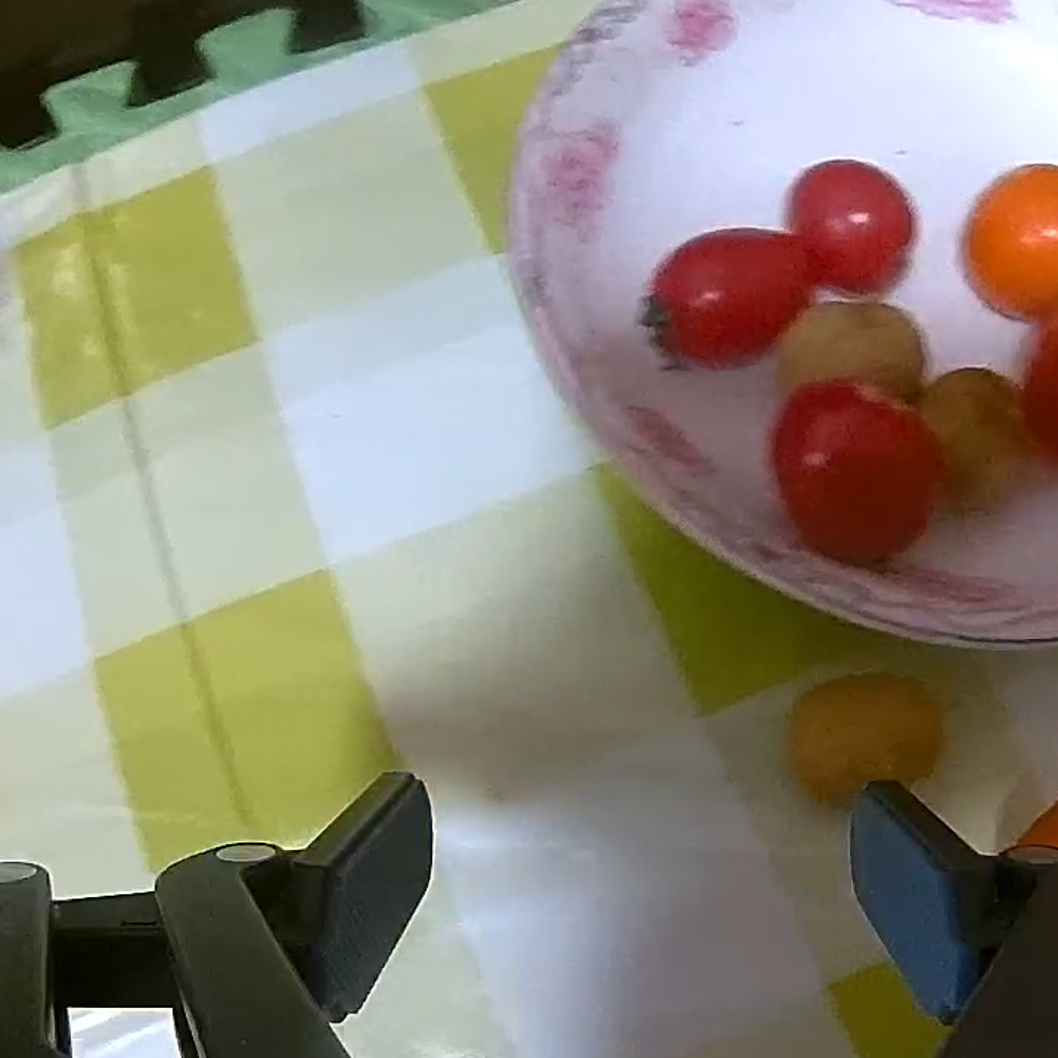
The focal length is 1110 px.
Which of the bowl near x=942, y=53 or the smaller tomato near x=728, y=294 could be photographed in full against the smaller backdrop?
the smaller tomato
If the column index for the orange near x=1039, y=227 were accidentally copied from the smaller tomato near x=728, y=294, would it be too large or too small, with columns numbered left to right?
too small
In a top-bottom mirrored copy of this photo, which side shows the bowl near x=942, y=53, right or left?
right
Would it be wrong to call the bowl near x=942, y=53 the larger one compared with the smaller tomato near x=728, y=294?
no
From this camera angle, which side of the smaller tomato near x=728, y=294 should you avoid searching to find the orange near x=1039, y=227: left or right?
left
